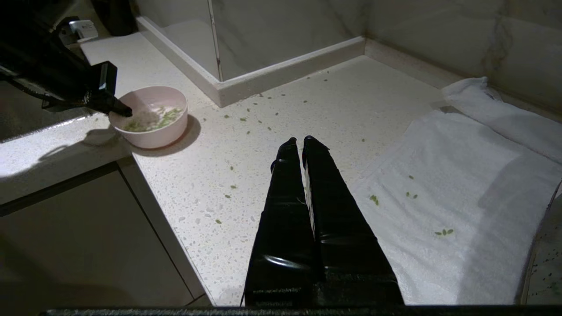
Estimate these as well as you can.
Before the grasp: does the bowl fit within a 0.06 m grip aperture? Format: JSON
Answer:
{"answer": false}
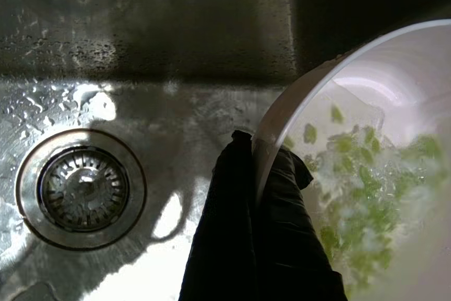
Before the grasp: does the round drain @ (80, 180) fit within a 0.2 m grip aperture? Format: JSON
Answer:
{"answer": true}
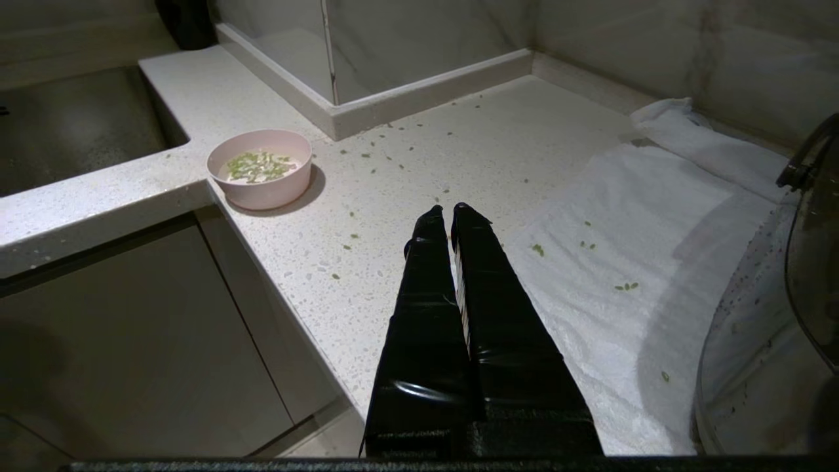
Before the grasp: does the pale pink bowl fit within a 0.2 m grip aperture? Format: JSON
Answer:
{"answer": true}
